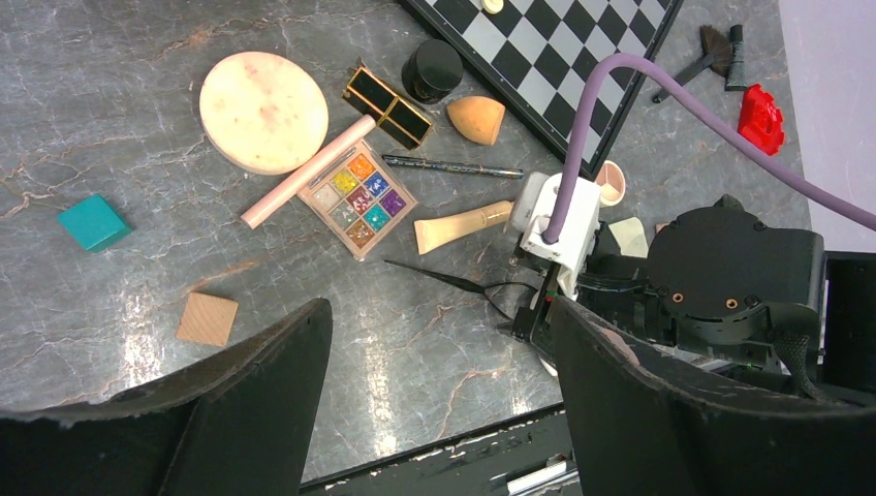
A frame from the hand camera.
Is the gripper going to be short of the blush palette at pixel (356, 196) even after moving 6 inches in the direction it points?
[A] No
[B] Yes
B
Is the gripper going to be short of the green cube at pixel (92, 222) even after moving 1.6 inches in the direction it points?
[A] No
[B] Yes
B
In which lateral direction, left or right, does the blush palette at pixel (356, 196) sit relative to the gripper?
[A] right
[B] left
B
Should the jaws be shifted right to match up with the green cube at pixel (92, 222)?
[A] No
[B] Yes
A
